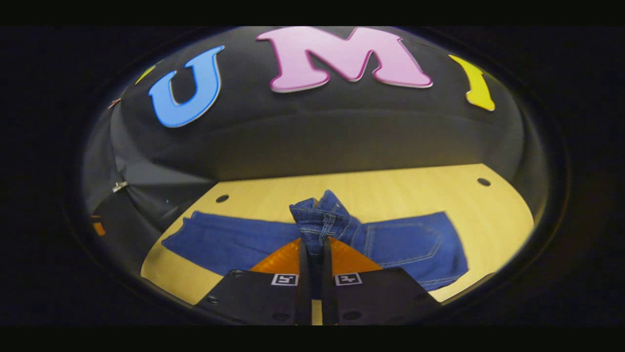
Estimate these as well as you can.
The range from the camera to the spot at (287, 252) is 11.2cm.
The depth of the spot at (349, 261) is 9.2cm.
The vector from the spot at (186, 167) to the spot at (334, 271) has a length of 84.7cm.
